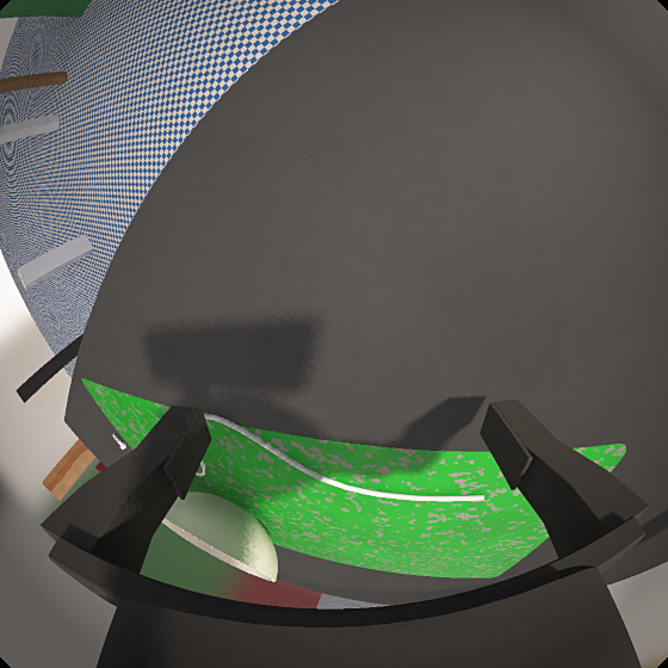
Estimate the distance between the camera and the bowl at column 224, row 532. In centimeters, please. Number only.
20.1

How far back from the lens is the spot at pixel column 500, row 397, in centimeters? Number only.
9.1

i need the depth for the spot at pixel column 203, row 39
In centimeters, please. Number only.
57.5

